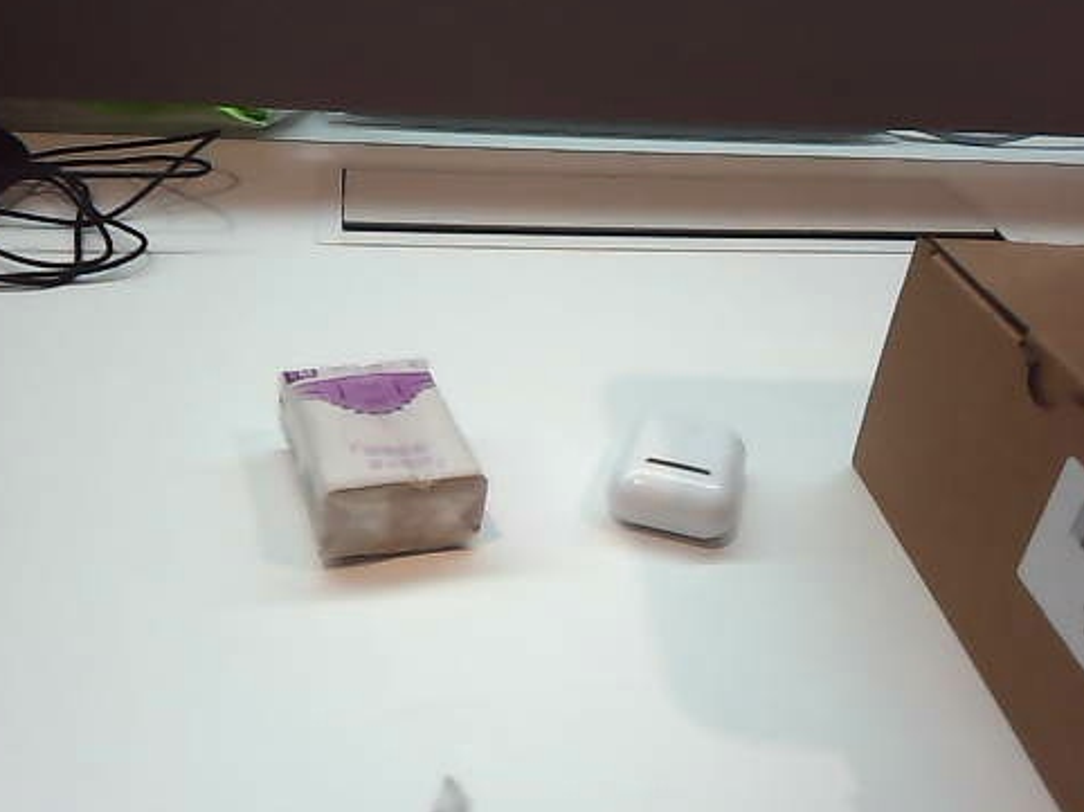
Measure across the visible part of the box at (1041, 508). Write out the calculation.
Real span ≈ 16.1 cm
Endpoints: (1041, 246), (1041, 772)
Span in the image = 772 - 246 = 526 px
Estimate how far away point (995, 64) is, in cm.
64.2
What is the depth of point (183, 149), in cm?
60.4
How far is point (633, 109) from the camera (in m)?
0.644
